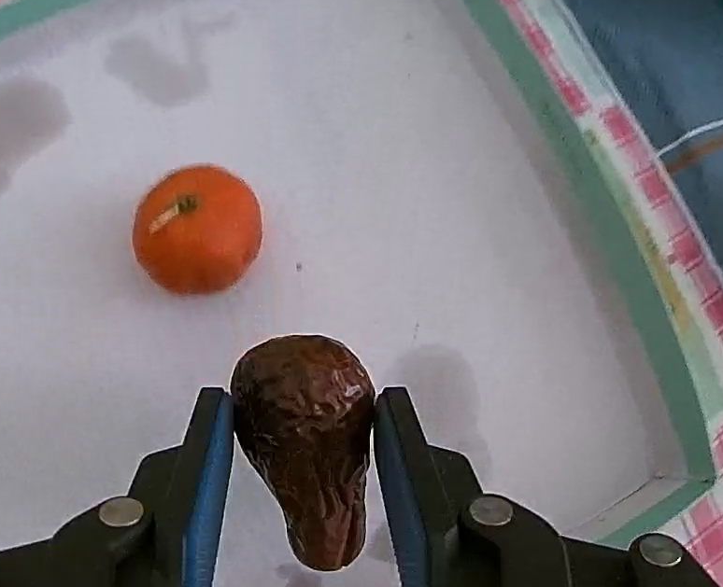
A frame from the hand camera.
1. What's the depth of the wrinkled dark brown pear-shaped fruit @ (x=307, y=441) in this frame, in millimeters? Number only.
111
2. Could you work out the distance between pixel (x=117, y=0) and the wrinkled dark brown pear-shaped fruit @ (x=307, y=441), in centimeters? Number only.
16.9
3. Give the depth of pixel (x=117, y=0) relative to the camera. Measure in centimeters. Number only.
17.5
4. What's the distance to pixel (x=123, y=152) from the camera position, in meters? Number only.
0.175
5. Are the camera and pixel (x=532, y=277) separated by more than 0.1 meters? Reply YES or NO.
YES
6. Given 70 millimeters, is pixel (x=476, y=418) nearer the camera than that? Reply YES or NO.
NO
